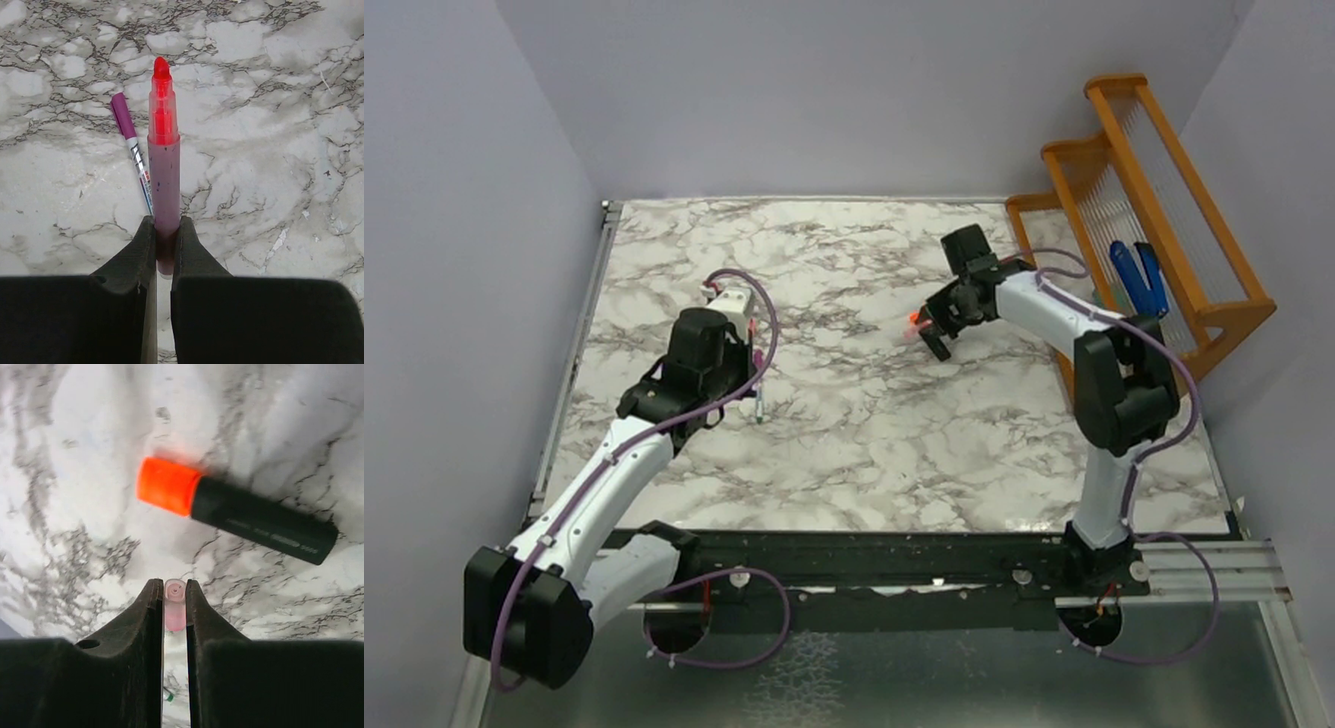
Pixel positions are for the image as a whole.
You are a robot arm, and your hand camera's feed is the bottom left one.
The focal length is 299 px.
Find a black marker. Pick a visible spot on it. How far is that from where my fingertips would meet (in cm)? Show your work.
Where the fingertips would meet: pixel (175, 587), depth ≈ 14.9 cm
Black marker: pixel (261, 519), depth ≈ 14.9 cm
Ahead = object depth − fingertip depth = 14.9 − 14.9 = 0.0 cm
Right of the fingertips ≈ 4.3 cm
Down from the fingertips ≈ -3.4 cm
Total distance = √(ahead² + right² + down²) = √(0.0² + 4.3² + (-3.4)²) = 5.5 cm
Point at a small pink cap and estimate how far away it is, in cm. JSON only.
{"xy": [174, 608], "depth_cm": 13.9}
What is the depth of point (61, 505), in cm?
24.9
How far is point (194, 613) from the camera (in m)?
0.097
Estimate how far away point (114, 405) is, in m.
0.163
